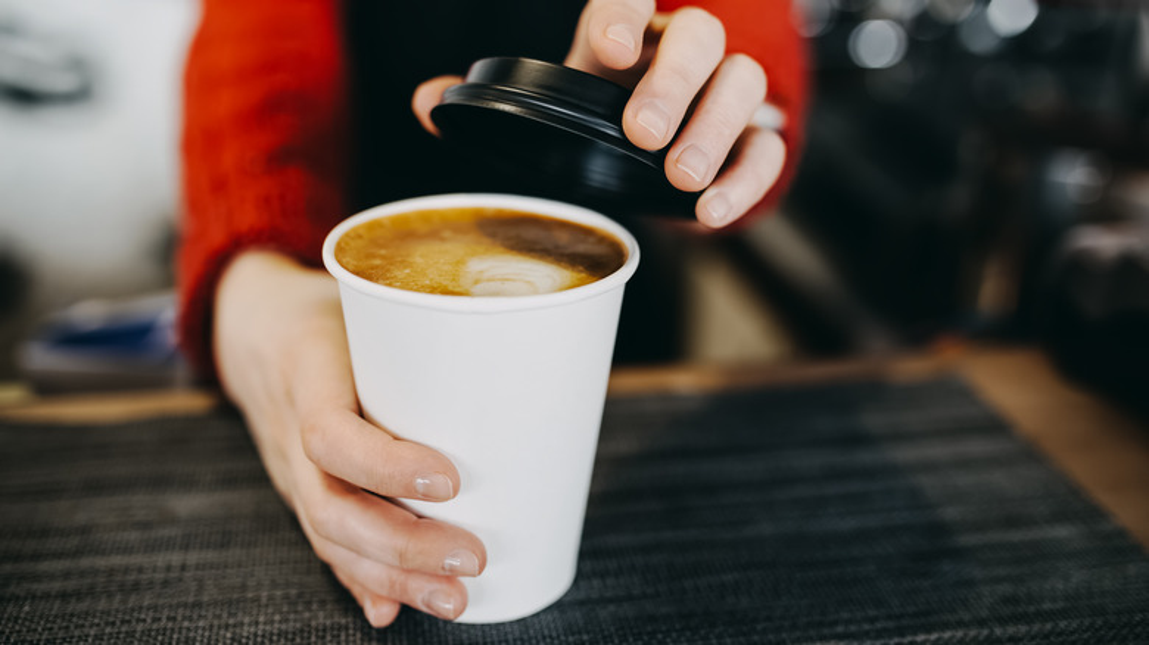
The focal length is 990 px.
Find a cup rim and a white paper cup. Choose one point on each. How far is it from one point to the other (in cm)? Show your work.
Cup rim: pixel (488, 299), depth ~ 26.1 cm
White paper cup: pixel (494, 404), depth ~ 27.8 cm
Gap in the image plane ~ 2.9 cm
Depth gap = 27.8 - 26.1 = 1.7 cm
Total distance = sqrt(gap in the image plane**2 + depth gap**2) = sqrt(2.9**2 + 1.7**2) = 3.4 cm
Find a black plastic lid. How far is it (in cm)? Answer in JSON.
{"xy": [556, 137], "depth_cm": 30.5}
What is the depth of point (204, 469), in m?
0.380
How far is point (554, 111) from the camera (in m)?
0.270
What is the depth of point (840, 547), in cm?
34.5
